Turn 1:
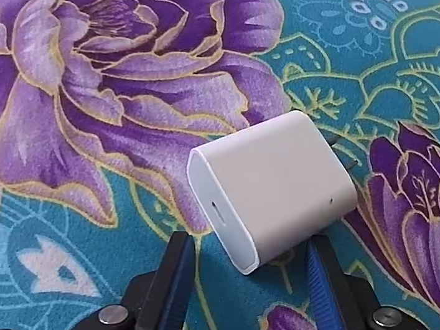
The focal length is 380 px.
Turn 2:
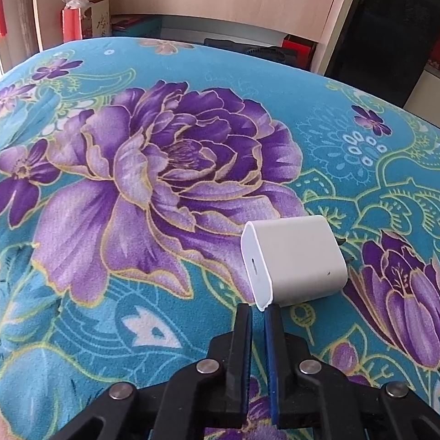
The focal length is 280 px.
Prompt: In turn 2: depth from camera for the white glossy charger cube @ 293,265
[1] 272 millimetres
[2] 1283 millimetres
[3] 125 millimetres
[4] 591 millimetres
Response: 3

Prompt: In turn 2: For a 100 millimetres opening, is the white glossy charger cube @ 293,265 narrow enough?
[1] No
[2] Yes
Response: 2

